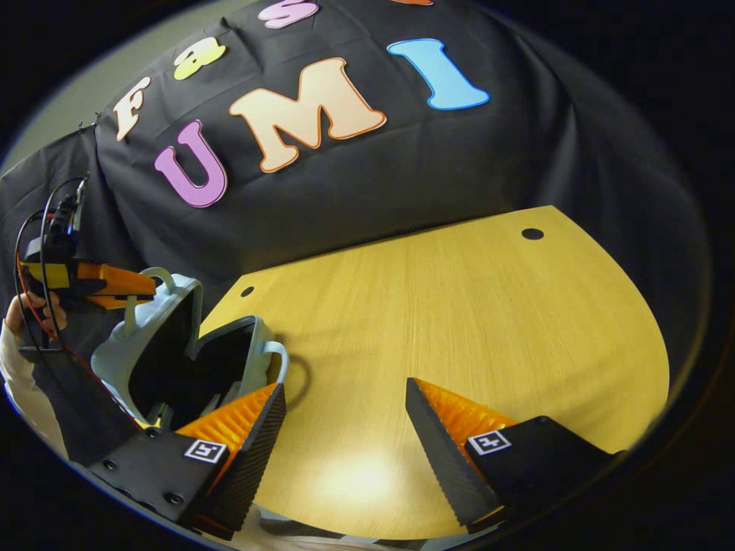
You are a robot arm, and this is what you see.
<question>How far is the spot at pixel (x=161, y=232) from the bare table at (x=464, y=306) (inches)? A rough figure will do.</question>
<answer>roughly 42 inches</answer>
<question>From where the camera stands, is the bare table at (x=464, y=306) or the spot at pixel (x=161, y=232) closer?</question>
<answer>the bare table at (x=464, y=306)</answer>
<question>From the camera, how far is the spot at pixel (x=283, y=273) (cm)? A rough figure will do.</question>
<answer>roughly 77 centimeters</answer>
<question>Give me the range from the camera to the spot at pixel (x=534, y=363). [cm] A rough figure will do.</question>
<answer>roughly 27 centimeters</answer>
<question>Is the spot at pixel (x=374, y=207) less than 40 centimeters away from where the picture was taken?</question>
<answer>no</answer>
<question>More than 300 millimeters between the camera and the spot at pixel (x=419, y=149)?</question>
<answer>yes</answer>
